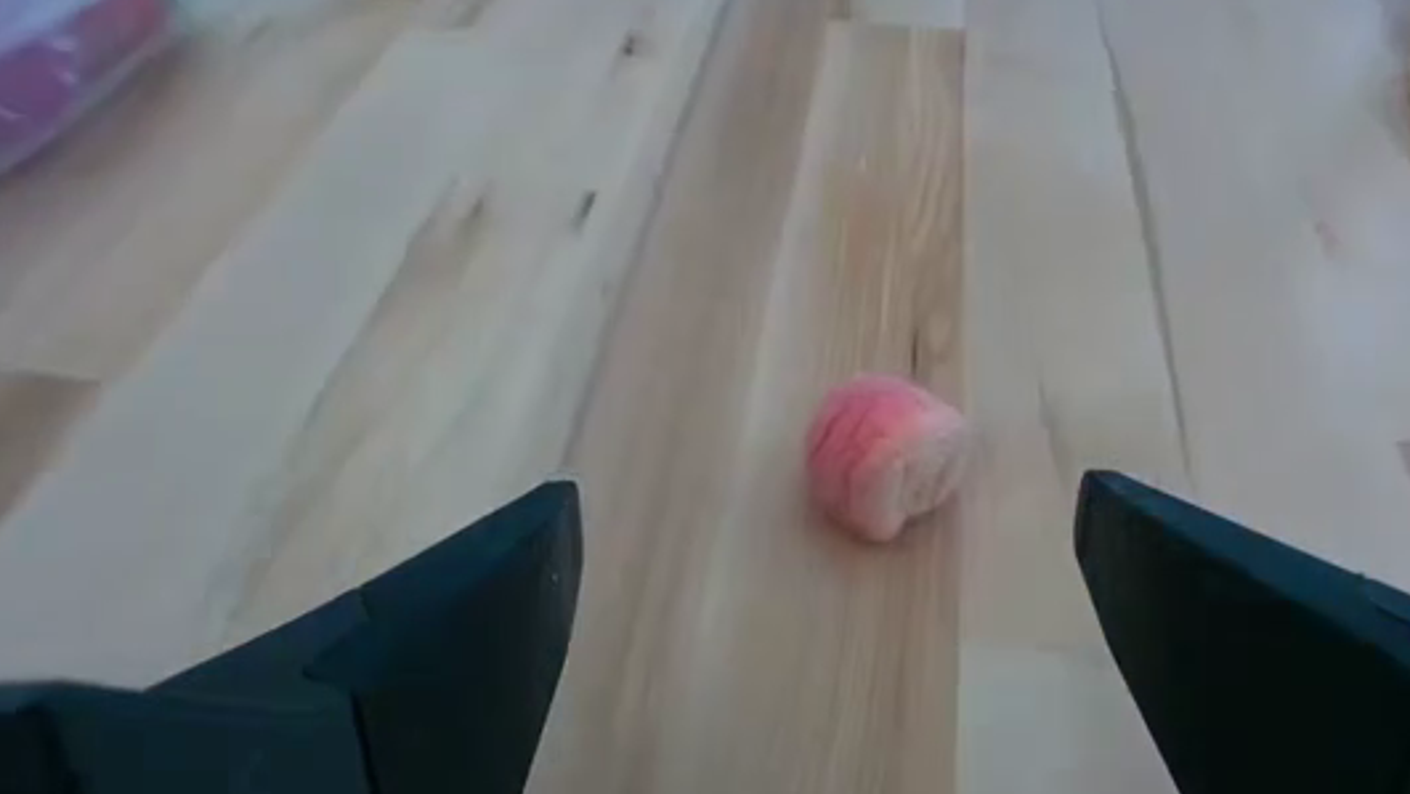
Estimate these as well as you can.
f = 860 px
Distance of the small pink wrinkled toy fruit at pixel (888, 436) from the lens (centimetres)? 14.3
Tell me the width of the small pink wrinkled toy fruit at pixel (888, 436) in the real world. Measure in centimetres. 2.8
